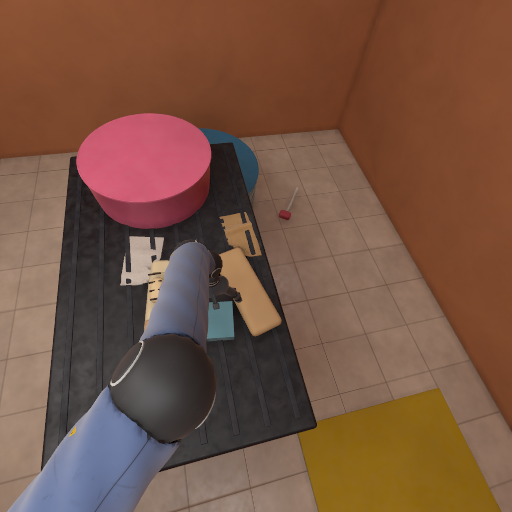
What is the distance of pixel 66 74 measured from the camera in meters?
2.147

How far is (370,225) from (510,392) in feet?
4.429

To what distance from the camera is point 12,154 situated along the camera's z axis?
254.0 centimetres

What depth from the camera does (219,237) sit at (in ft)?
4.591

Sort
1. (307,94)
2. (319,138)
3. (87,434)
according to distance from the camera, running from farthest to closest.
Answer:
(319,138) → (307,94) → (87,434)

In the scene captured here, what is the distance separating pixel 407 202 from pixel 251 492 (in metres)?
2.078

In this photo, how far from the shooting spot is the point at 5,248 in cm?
212.1

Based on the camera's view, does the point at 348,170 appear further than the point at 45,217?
Yes

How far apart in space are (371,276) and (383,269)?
120 mm

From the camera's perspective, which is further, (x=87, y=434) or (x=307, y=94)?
(x=307, y=94)

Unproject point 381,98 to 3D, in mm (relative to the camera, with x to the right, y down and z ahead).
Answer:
(967, -1214, 2404)

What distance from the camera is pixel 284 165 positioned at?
9.100 ft

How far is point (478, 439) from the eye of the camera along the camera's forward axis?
173.2cm

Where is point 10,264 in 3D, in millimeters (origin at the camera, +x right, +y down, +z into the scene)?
(-1622, 56, 2061)

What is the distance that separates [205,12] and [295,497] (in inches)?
112.86

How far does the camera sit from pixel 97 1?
1.862 meters

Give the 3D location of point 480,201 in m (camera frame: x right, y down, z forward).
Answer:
(1.246, -0.303, 1.732)

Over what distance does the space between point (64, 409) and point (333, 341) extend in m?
1.463

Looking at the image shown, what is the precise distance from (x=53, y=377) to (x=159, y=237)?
63.8 centimetres

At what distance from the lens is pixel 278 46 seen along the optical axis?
231.9cm

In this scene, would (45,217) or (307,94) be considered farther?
(307,94)

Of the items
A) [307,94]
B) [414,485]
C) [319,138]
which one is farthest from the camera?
[319,138]

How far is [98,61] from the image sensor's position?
212.7cm
